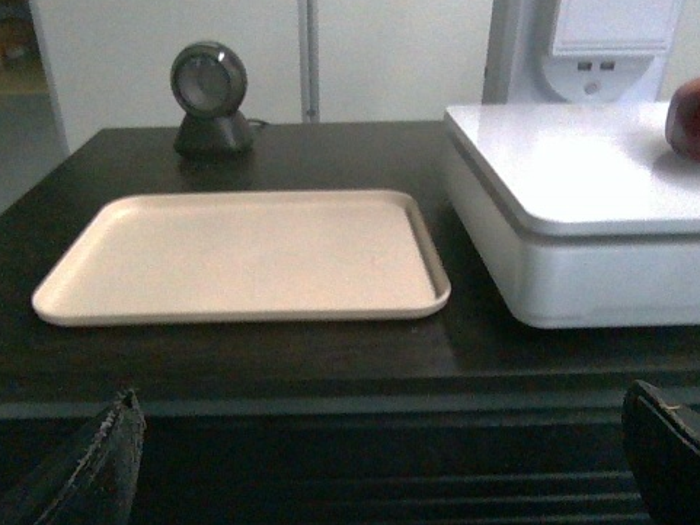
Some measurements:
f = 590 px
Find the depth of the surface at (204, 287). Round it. It's 45 cm away.
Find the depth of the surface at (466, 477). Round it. It's 38 cm away.
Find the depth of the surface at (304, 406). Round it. It's 36 cm away.
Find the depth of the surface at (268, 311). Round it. It's 40 cm away.
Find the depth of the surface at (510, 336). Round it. It's 39 cm away.
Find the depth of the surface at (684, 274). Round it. It's 36 cm away.
